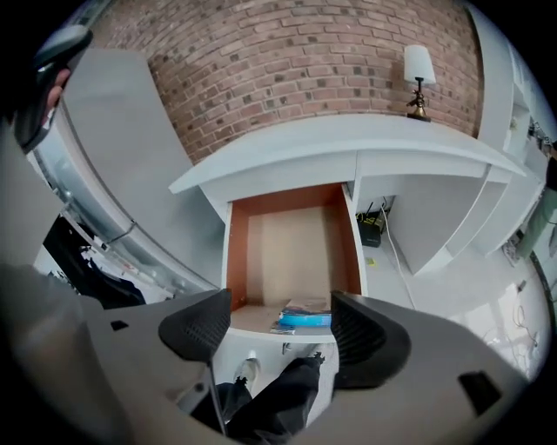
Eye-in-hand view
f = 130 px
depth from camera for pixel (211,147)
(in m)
0.664 m or so.
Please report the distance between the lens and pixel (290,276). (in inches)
Depth: 13.7 in.
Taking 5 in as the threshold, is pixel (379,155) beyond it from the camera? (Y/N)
Y
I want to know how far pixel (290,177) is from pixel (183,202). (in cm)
Roughly 62.3 cm in a straight line.
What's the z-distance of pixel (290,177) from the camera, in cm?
It's roughly 24.0 cm from the lens.
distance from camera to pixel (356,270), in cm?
Close to 24.2 cm.
